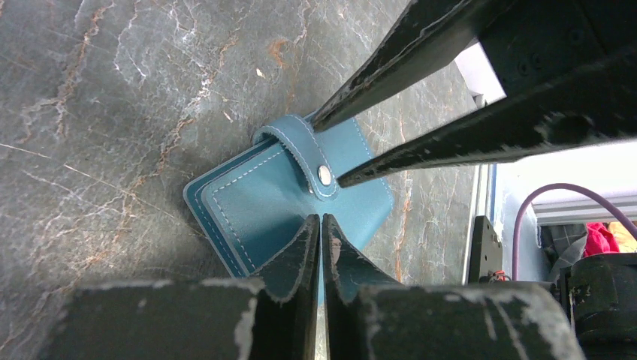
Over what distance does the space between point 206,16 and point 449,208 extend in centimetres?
26.6

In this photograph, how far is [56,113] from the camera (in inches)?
3.90

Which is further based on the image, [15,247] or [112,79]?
[112,79]

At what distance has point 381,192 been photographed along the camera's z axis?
19.2 centimetres

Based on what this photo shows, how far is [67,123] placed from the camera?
0.10m

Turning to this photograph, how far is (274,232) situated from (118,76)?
80 millimetres

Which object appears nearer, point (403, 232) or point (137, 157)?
point (137, 157)

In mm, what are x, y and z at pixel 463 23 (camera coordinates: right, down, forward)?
(41, -46, 94)

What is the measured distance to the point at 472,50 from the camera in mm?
419

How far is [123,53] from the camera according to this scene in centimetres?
11.6

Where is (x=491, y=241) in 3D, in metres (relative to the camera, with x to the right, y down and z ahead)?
(0.192, 0.069, 0.370)

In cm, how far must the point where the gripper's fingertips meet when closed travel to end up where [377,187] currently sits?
5.5

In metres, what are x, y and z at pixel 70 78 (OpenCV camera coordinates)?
(-0.081, -0.033, 0.103)

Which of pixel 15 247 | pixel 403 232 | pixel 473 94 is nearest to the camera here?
pixel 15 247

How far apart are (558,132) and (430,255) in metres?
0.21

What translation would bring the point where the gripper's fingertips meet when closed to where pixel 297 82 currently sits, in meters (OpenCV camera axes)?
(-0.013, -0.074, 0.034)

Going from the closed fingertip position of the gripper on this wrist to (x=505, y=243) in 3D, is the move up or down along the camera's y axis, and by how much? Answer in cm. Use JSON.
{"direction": "down", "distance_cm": 6.6}

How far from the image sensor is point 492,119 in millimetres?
88

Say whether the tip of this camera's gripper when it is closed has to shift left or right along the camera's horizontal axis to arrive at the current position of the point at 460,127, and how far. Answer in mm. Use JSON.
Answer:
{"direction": "right", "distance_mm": 42}

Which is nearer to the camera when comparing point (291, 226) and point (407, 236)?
point (291, 226)

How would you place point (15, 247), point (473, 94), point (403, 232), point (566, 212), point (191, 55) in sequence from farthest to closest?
point (566, 212) → point (473, 94) → point (403, 232) → point (191, 55) → point (15, 247)

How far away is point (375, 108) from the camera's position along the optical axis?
242mm

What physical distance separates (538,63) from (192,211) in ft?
0.44

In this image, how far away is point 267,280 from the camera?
7.7 centimetres

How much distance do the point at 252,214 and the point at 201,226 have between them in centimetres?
1.9

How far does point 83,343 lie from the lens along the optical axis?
0.03 metres

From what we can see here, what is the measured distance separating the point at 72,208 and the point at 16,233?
0.01 metres
